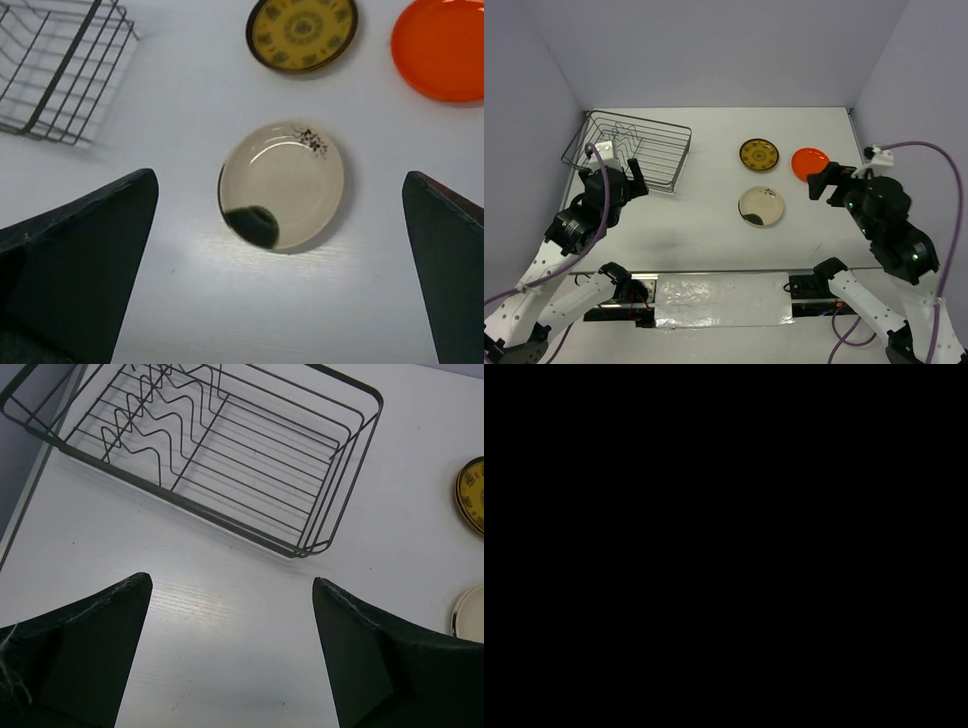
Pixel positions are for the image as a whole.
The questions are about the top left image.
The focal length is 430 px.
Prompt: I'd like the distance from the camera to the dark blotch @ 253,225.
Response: The dark blotch @ 253,225 has a depth from the camera of 49.7 cm.

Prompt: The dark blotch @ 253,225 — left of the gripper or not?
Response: Yep.

